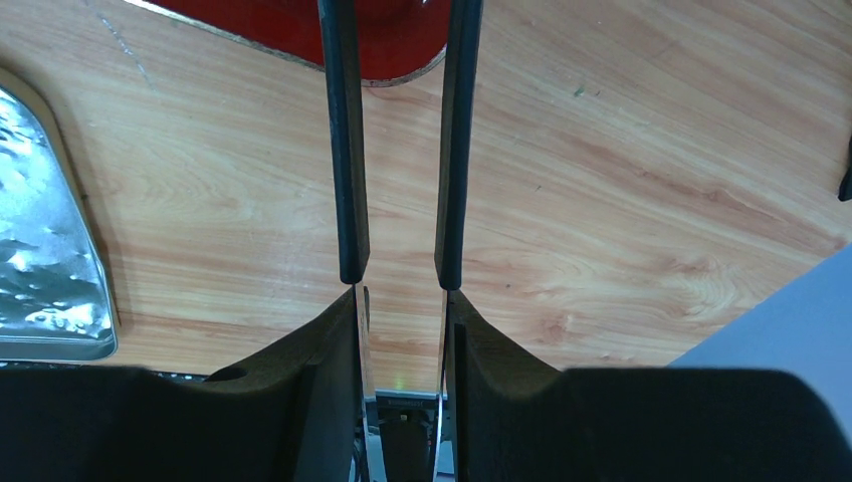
Looking at the image, how far left or right of the fingertips is the shiny silver tray at [57, 311], in cm?

Something like 20.1 centimeters to the left.

Determine if the end effector, advanced 17 centimeters along its pointing direction, would still be short of the glossy red tray at [403, 25].

no

how far forward must the claw go to be level with the shiny silver tray at [57, 311]
Answer in cm.

4.3 centimeters forward.

